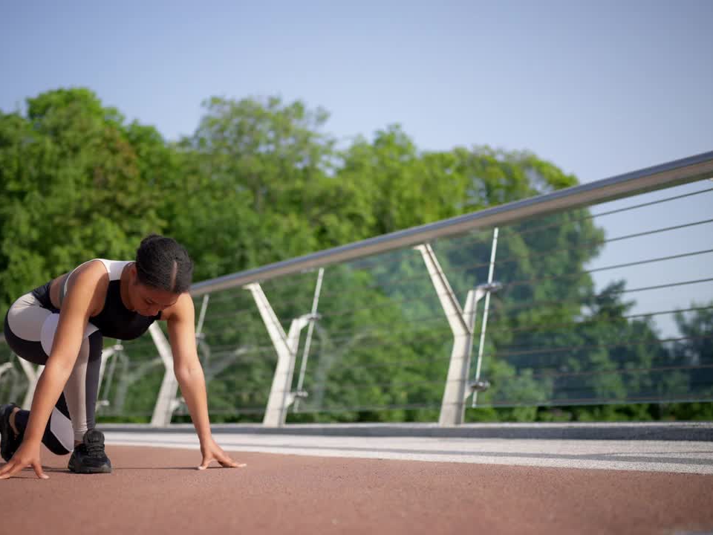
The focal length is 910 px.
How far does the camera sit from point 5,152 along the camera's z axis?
2996cm

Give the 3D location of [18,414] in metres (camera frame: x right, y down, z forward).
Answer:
(-1.41, 0.61, 3.74)

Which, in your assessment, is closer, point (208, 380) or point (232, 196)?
point (208, 380)

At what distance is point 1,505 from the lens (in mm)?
2467

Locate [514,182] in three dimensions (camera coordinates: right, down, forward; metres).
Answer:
(7.79, -4.20, 45.06)

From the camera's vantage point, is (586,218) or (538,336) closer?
(586,218)

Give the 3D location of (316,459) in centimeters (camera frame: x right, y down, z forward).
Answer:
(-17, 81, 381)

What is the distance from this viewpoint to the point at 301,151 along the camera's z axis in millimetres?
35297

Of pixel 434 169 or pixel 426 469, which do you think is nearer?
pixel 426 469

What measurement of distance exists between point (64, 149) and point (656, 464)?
93.9 feet

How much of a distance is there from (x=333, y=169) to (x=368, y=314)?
11.1 meters

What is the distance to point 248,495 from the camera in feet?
8.44

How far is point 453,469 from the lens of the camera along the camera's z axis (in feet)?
10.3

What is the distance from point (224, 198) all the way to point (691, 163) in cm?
2912

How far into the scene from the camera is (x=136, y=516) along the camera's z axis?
2245 millimetres

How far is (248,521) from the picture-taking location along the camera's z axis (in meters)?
2.10

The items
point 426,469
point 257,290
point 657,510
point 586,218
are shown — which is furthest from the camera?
point 257,290

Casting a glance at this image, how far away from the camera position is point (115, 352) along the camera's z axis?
9.15 meters

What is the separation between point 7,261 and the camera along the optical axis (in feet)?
96.3

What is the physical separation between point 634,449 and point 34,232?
26.2 metres

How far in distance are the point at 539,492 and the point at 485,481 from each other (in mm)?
323

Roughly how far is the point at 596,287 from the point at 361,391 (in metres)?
12.0

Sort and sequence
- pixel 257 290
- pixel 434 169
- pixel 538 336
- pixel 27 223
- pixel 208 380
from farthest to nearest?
pixel 434 169, pixel 27 223, pixel 538 336, pixel 208 380, pixel 257 290
